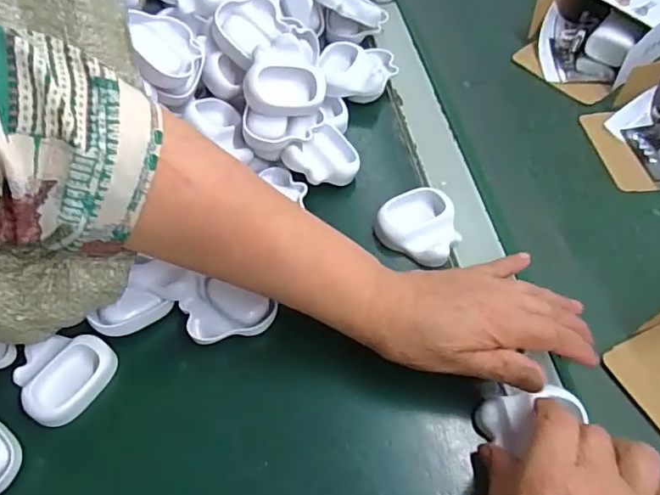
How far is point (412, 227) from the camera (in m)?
0.396
